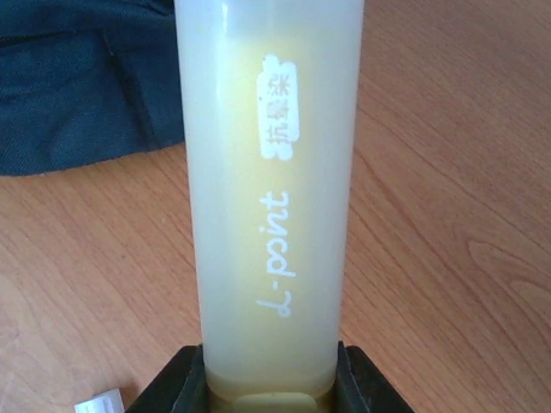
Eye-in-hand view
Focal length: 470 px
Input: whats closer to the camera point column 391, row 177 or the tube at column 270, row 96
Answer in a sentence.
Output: Measured from the camera, the closer of point column 391, row 177 and the tube at column 270, row 96 is the tube at column 270, row 96.
